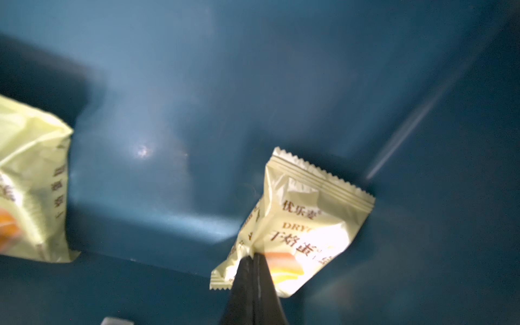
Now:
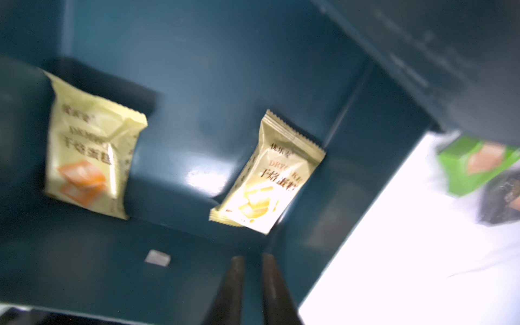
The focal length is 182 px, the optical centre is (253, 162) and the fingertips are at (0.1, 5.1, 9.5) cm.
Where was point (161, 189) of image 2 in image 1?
[122, 220]
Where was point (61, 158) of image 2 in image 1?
out of view
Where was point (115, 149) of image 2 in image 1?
[16, 175]
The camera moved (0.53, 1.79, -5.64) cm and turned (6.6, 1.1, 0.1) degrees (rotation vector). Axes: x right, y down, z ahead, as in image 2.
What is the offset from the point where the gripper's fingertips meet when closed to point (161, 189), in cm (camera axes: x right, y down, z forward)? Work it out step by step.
Same point in image 1: (122, 220)
Lens distortion: small
With the camera's turn undone = (122, 220) rotated by (-6.6, -1.1, -0.1) degrees = (111, 245)
Shift in y = 245 − 189 = 56 px
Pixels from centre = 245 − 162 = 83 px
Depth = (focal length × move down − pixels from centre × move ahead) / shift = (182 × 1.79 − 83 × (-5.64)) / 56 = (325.78 − (-468.12)) / 56 = 793.9 / 56 = 14.2 cm
Right of the camera = (x − centre x) × depth / focal length = (161 − 253) × 14.2 / 182 = -7.2 cm
Down from the camera = (y − centre y) × depth / focal length = (189 − 162) × 14.2 / 182 = 2.1 cm
Offset = (right, down, depth) − fingertips = (-7.2, 2.1, 14.2) − (0.1, 5.1, 9.5) = (-7.3, -3.0, 4.7) cm
Would closing now pinch that exact spot? no
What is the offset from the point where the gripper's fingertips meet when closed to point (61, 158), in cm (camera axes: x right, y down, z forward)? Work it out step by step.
Same point in image 1: out of view, so can't triangulate
Depth by eye ≈ 11.8 cm
Right of the camera = (x − centre x) × depth / focal length = (61 − 253) × 11.8 / 182 = -12.4 cm
Down from the camera = (y − centre y) × depth / focal length = (158 − 162) × 11.8 / 182 = -0.3 cm
Offset = (right, down, depth) − fingertips = (-12.4, -0.3, 11.8) − (0.1, 5.1, 9.5) = (-12.5, -5.4, 2.3) cm
Would closing now pinch that exact spot? no
